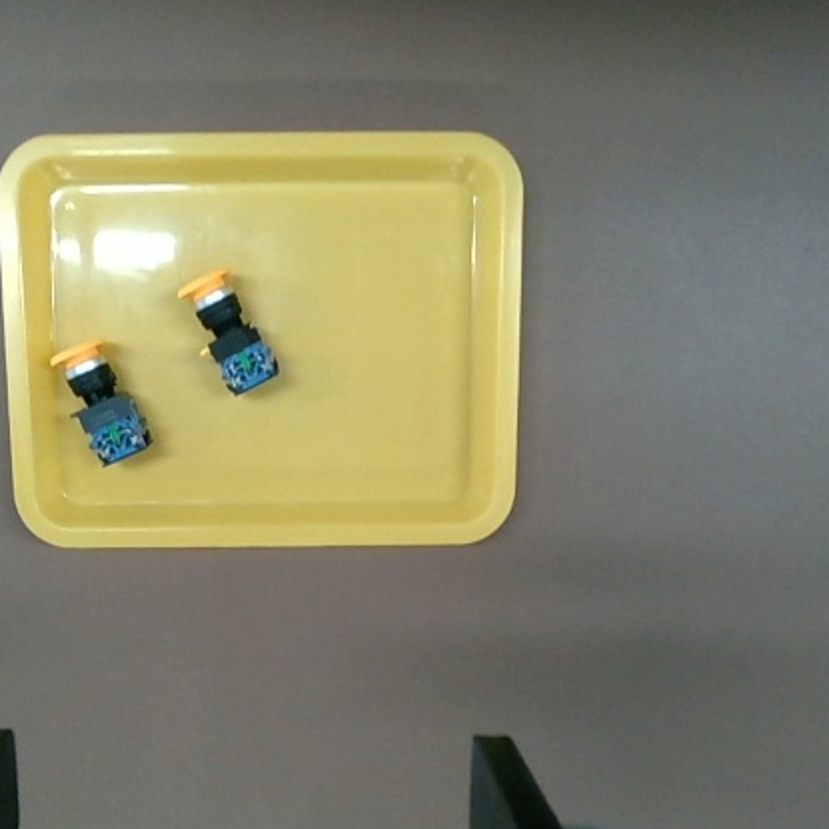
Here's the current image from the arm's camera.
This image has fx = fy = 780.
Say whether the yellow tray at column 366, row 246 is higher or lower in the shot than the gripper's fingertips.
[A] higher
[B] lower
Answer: [A] higher
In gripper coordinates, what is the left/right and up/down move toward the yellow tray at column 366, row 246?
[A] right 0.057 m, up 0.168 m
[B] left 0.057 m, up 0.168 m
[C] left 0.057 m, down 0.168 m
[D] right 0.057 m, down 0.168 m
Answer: [A] right 0.057 m, up 0.168 m
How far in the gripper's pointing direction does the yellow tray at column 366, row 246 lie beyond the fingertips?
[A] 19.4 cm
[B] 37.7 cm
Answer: [B] 37.7 cm
